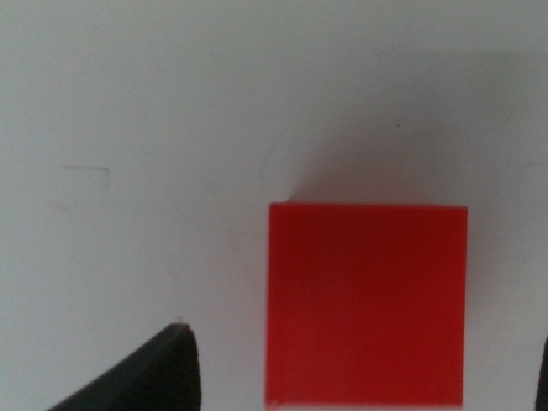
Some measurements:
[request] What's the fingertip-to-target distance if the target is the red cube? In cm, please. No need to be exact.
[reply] about 3cm
